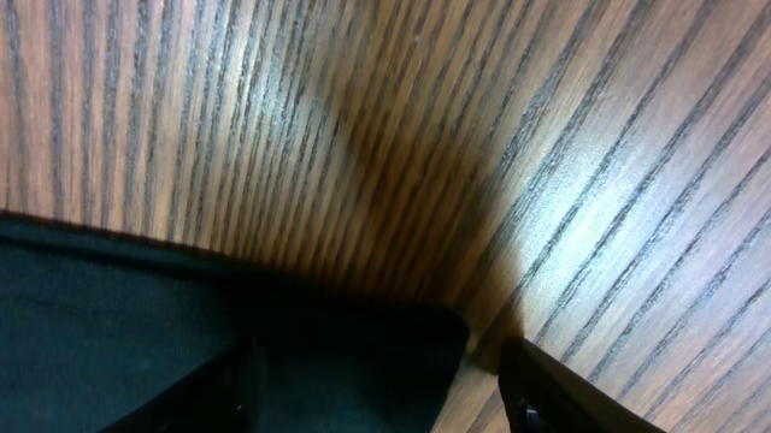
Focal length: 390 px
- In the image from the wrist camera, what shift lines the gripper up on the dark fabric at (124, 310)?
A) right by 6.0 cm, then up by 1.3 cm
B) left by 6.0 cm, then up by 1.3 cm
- B
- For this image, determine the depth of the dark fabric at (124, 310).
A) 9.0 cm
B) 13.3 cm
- A
